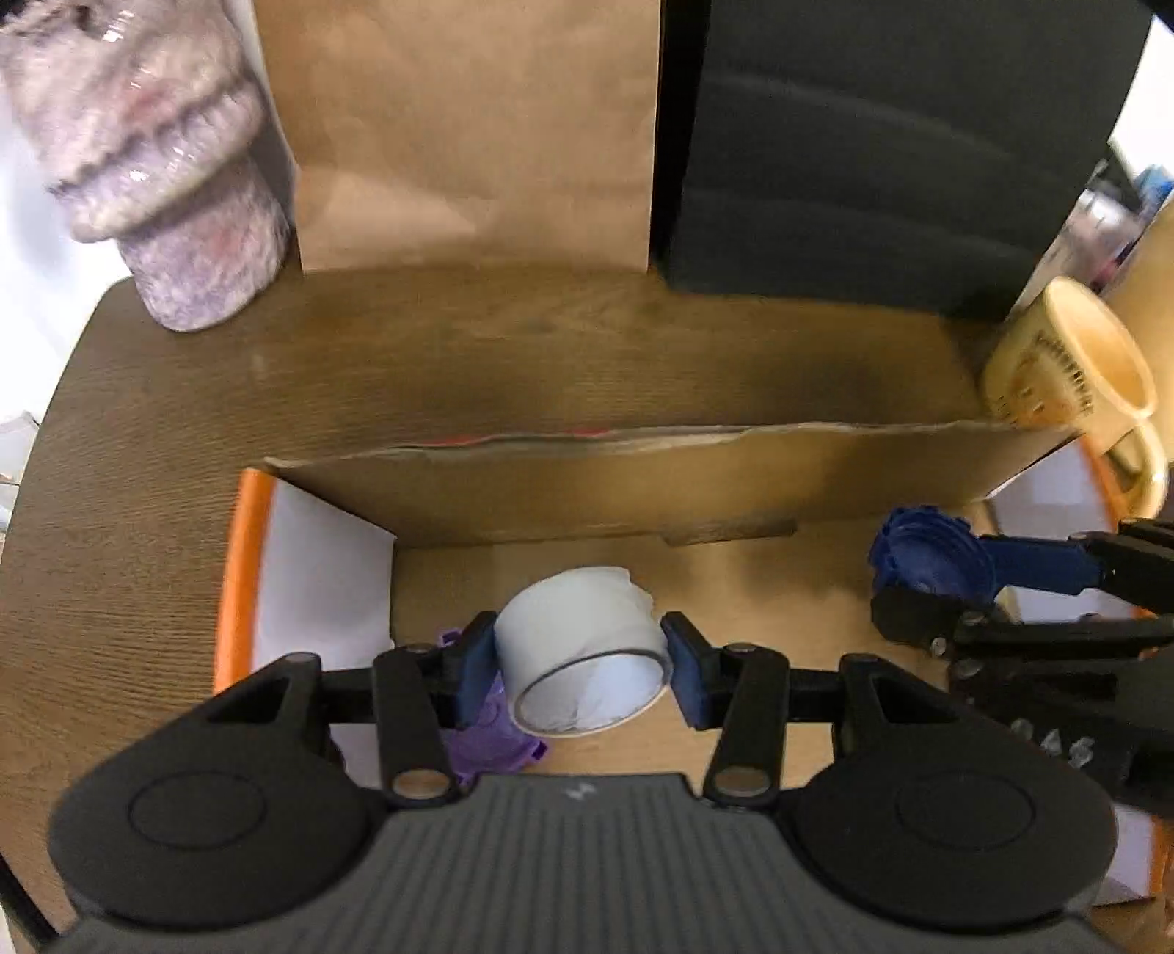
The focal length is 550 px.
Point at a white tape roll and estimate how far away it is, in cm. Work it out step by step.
Location: (580, 639)
Endpoints: (501, 672), (662, 631)
Size in pixels = √((662 - 501)² + (672 - 631)²) = 166 px
Actual size ≈ 4.0 cm
Distance = focal length · actual size / size in pixels = 550 · 4.0 / 166 = 13.3 cm
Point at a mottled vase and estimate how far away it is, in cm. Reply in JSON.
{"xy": [169, 176], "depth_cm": 17.2}
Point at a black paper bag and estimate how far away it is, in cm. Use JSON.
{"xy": [881, 147], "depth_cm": 19.6}
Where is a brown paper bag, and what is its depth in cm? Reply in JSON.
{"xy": [470, 132], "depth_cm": 22.3}
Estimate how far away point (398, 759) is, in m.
0.064
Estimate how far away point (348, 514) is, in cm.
18.0
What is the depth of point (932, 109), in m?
0.172
